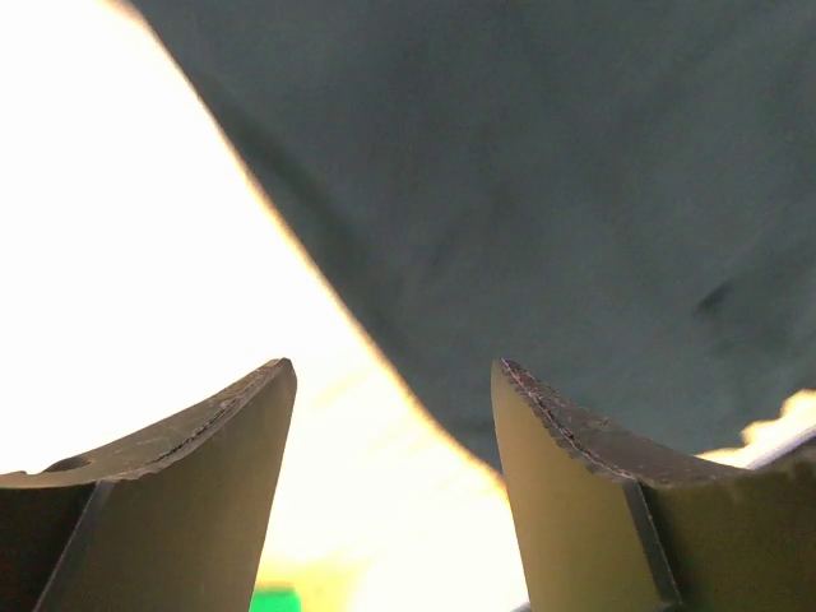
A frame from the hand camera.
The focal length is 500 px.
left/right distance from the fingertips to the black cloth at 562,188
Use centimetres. 6.9 cm right.
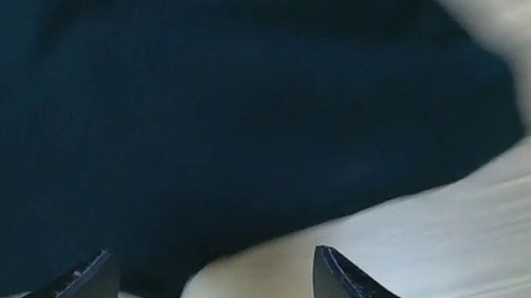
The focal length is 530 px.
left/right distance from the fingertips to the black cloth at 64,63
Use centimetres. 6.1 cm left.
